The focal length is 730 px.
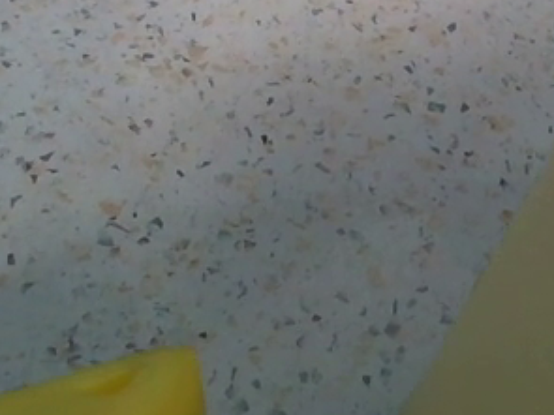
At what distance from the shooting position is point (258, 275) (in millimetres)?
154

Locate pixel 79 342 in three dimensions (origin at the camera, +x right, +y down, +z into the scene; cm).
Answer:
(-3.5, 2.4, 14.3)

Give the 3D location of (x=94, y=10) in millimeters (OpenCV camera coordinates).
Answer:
(-43, -47, 176)

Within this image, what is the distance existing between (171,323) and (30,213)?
0.117 ft

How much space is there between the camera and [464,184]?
0.559 ft

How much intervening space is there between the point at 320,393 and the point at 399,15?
0.332 feet

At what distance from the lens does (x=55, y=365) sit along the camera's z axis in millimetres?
141

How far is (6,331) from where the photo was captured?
142 millimetres

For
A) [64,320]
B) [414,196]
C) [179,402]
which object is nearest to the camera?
[179,402]

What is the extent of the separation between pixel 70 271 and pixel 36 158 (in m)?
0.026

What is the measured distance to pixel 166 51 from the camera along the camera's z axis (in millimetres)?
174

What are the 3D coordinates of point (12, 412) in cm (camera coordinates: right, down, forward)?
(-2.6, 2.0, 8.0)

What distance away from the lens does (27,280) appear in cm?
14.7

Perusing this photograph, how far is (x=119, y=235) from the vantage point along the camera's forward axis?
15.3 cm

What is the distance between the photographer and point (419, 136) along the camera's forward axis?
0.175 m

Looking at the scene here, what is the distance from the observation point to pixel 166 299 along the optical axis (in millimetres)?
149

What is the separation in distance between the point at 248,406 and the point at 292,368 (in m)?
0.011

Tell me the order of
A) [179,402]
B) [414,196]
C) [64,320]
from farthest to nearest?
[414,196]
[64,320]
[179,402]

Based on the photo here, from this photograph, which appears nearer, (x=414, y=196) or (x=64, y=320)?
(x=64, y=320)

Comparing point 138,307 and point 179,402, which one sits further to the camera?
point 138,307

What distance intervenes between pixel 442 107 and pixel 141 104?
0.238 ft

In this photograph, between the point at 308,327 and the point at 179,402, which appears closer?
the point at 179,402

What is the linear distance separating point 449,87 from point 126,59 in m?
0.079
